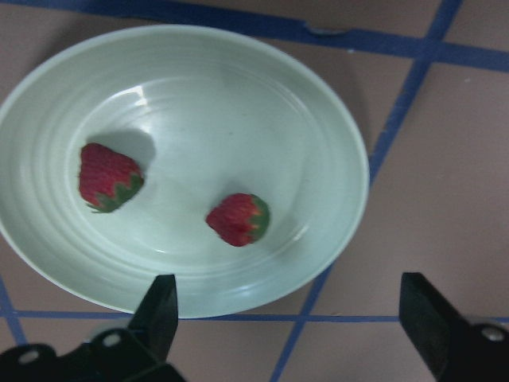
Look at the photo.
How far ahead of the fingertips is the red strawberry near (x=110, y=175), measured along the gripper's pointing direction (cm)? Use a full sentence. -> Along the gripper's pointing direction, the red strawberry near (x=110, y=175) lies ahead of the fingertips by 2.7 centimetres.
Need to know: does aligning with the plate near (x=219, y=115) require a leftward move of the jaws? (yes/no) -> Yes
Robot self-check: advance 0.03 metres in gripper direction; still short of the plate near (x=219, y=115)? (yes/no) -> Yes
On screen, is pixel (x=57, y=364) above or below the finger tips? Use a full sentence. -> Pixel (x=57, y=364) appears below the finger tips in the camera image.
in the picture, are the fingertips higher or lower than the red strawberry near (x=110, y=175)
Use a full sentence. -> In the picture, the fingertips appear lower than the red strawberry near (x=110, y=175).
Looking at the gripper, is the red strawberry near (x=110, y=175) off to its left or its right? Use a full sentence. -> From the hand's current position, the red strawberry near (x=110, y=175) is to the left.
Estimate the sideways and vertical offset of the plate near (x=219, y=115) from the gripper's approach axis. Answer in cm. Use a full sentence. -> The in-plane displacement from the gripper axis to the plate near (x=219, y=115) amounts to 3.3 centimetres to the left and 6.9 centimetres up.
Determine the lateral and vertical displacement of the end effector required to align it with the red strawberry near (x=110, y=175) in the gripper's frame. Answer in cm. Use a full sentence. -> The alignment correction needed for the red strawberry near (x=110, y=175) in gripper coordinates is 8.4 centimetres to the left and 4.1 centimetres up.
